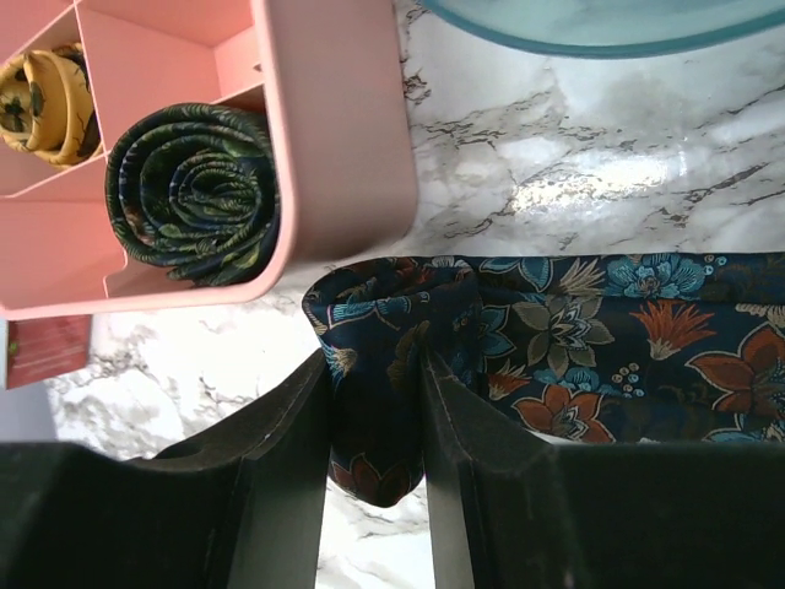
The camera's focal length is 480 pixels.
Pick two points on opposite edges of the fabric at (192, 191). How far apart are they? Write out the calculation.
Physical size ≈ 5.5 cm
Opposite edges: (192, 103), (192, 280)
Size in the image = 280 − 103 = 177 px
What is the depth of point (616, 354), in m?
0.15
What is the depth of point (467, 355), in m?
0.17
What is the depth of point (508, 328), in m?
0.17
